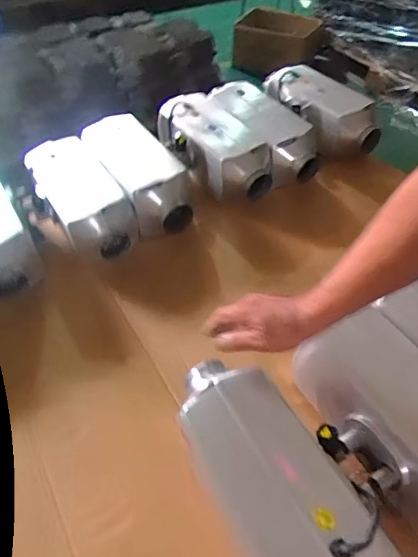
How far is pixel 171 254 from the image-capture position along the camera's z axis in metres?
0.97

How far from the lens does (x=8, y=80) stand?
1.39 m

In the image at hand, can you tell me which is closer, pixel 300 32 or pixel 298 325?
pixel 298 325

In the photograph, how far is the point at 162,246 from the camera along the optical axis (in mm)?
966

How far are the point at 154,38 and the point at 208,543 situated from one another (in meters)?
1.59

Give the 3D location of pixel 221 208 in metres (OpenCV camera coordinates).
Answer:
(0.029, -0.164, 1.026)

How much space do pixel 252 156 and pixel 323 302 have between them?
604 millimetres

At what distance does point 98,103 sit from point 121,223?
88.1cm

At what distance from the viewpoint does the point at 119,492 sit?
0.63 m

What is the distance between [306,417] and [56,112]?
4.542 feet

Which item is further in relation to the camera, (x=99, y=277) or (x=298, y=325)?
(x=99, y=277)

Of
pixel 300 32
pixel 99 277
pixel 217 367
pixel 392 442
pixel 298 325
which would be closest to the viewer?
pixel 298 325

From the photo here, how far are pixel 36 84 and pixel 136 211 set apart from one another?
833mm

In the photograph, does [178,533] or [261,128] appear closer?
[178,533]

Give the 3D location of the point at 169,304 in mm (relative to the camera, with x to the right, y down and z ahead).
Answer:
(-83, 55, 927)

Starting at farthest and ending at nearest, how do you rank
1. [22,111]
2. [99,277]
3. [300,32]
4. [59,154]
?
[300,32] → [22,111] → [59,154] → [99,277]

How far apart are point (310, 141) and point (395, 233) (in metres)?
0.72

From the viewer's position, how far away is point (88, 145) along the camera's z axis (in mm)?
1056

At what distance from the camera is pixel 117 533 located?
23.33 inches

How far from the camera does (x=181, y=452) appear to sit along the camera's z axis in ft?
2.22

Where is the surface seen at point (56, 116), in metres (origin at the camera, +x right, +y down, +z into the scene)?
(-0.555, -0.591, 1.591)

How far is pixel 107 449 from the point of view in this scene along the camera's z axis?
669 mm

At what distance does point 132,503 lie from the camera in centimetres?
62.4
